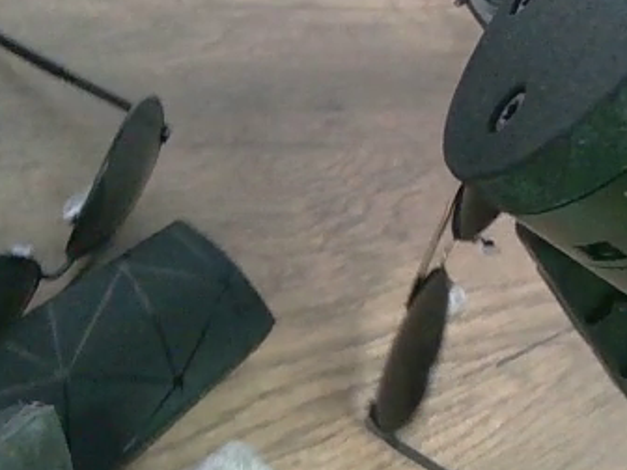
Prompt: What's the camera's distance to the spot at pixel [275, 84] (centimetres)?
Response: 38.1

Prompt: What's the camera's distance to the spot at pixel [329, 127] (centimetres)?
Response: 38.0

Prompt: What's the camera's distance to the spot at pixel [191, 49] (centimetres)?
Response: 36.9

